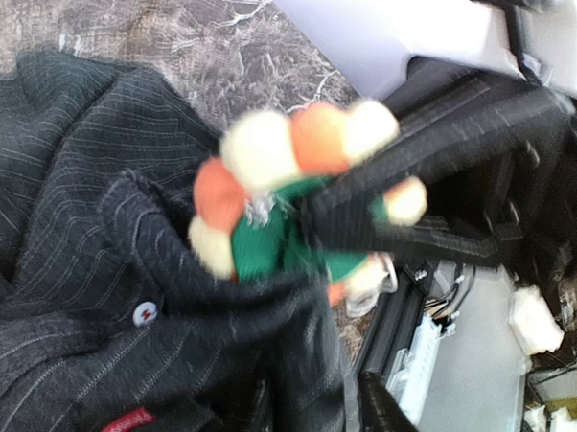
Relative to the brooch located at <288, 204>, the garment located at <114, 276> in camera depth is farther.
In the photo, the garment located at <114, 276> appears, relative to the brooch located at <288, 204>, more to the left.
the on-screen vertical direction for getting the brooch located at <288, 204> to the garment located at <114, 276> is down
